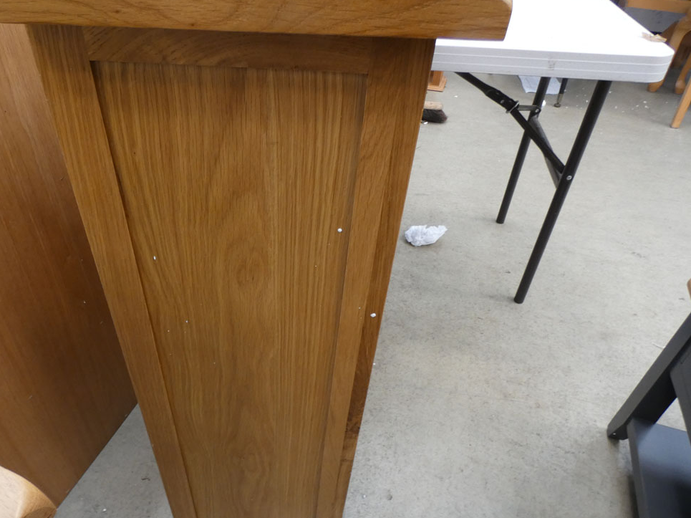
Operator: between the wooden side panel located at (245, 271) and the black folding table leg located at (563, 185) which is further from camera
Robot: black folding table leg
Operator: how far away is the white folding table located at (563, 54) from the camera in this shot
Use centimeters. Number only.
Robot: 132.4
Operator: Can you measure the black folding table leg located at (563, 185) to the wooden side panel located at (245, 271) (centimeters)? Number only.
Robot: 133.1
